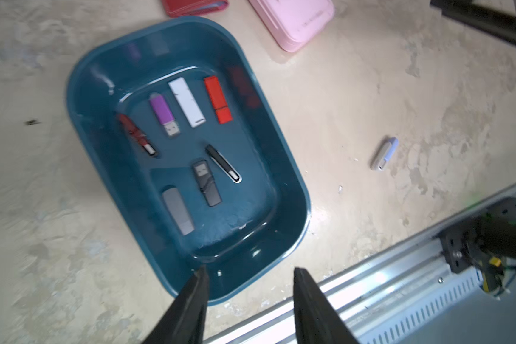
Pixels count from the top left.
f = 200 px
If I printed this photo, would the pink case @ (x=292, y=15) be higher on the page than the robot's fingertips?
Yes.
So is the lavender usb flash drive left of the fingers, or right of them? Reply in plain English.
That's right.
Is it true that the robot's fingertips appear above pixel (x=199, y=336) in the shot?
Yes.
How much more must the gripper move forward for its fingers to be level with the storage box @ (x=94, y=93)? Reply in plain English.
Looks like 0.133 metres.
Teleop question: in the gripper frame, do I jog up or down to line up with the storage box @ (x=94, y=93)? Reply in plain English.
You'd move up.
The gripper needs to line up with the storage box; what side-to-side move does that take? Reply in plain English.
Probably 0.150 metres to the left.
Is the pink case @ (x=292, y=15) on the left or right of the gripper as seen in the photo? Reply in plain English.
Right, that's it.
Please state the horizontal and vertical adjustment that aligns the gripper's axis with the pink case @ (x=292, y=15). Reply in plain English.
It's 0.048 metres to the right and 0.132 metres up.
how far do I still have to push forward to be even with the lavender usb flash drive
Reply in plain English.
0.222 metres or so.
